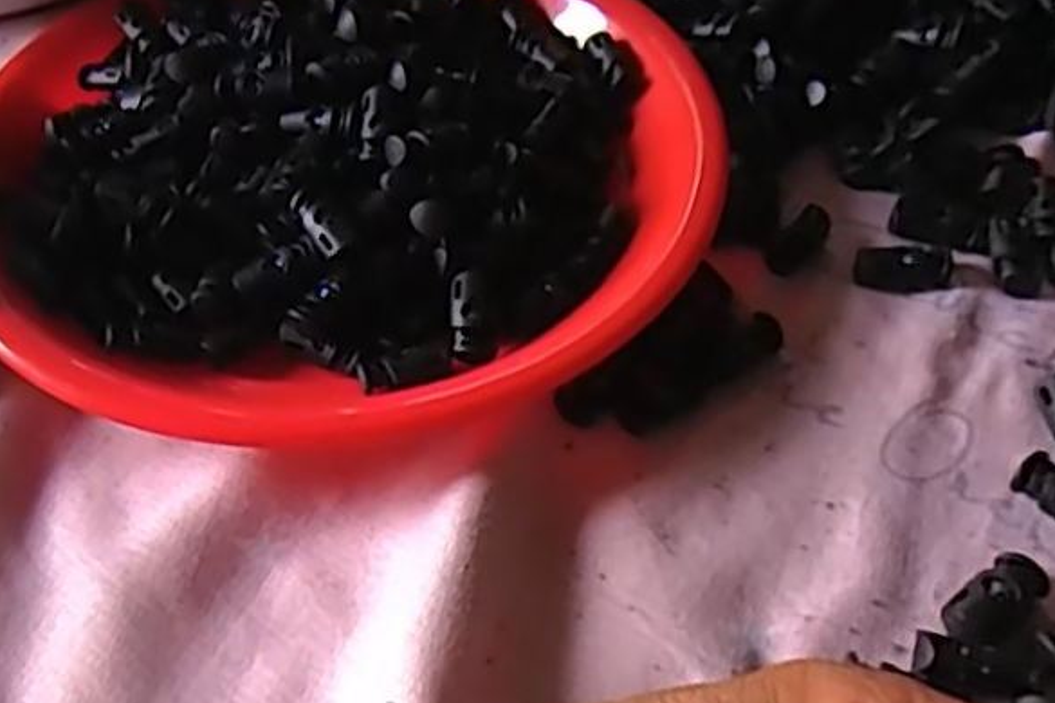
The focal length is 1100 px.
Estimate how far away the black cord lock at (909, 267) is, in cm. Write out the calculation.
Edge pixels: (852, 269), (954, 269)
Real size ≈ 3.2 cm
Size in the image = 954 - 852 = 102 px
Distance = focal length * real size / size in the image = 1100 * 3.2 / 102 = 34.5 cm
